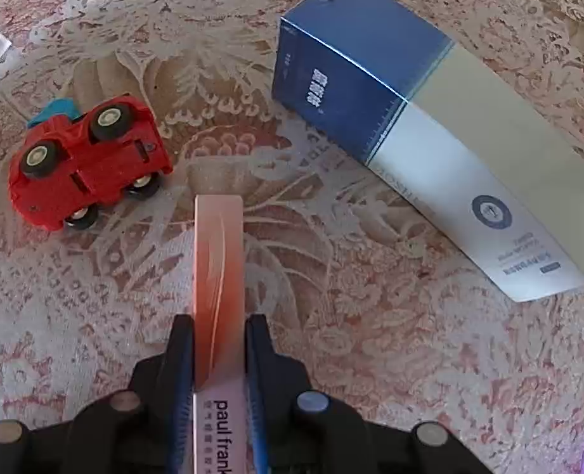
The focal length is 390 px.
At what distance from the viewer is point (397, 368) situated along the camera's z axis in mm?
149

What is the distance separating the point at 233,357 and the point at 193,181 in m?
0.082

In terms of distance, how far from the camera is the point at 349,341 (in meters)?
0.150

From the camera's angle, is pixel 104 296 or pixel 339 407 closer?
pixel 339 407

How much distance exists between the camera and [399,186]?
0.168 meters

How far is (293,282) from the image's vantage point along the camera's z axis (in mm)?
155

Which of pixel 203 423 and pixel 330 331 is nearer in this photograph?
pixel 203 423

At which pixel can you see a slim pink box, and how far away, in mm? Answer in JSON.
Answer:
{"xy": [219, 248], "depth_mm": 125}

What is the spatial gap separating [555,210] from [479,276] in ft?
0.175

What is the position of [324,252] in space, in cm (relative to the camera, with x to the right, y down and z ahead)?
(1.3, 0.6, 16.1)

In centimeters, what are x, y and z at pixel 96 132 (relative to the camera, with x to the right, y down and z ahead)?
(-6.6, -3.7, 11.9)

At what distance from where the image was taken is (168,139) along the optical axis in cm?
16.8

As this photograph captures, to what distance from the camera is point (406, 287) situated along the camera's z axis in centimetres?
16.0

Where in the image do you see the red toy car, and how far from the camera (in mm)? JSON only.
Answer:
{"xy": [89, 166], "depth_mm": 126}

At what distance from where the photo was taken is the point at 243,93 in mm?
180

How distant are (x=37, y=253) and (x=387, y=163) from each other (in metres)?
0.157

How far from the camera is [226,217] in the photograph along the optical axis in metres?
0.130

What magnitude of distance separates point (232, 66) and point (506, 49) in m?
0.197
